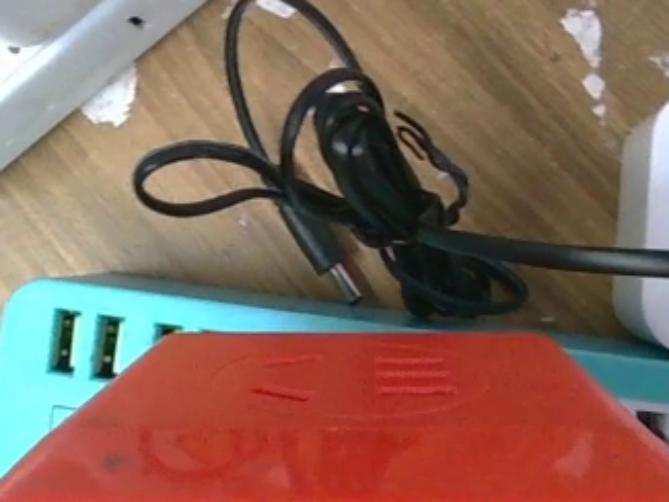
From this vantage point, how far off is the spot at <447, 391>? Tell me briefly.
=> About 86 mm.
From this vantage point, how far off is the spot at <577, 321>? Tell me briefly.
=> 174 mm or so.
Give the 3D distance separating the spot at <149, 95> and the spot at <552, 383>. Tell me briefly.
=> Looks like 135 mm.
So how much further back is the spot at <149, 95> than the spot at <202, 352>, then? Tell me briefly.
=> About 90 mm further away.
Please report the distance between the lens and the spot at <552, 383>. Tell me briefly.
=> About 90 mm.
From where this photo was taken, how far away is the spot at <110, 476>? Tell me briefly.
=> Roughly 64 mm from the viewpoint.
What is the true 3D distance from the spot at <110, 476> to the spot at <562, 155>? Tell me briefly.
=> Best guess: 135 mm.
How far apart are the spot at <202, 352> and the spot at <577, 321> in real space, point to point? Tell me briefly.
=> About 99 mm.
